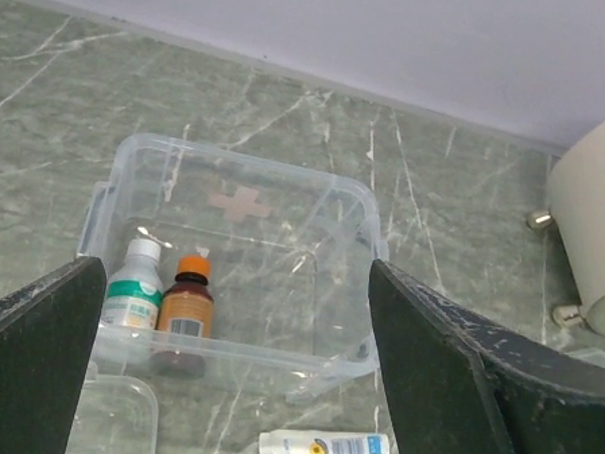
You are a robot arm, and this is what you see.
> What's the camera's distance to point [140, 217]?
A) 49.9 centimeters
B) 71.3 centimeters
A
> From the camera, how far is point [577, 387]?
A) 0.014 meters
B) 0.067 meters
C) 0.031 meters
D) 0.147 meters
B
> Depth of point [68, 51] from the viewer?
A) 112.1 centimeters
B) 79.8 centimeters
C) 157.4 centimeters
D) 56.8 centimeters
D
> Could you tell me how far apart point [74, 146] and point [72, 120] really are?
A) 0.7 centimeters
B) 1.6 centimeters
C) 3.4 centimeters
C
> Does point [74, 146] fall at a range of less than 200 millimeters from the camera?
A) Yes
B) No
B
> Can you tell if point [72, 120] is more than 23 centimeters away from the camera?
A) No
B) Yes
B
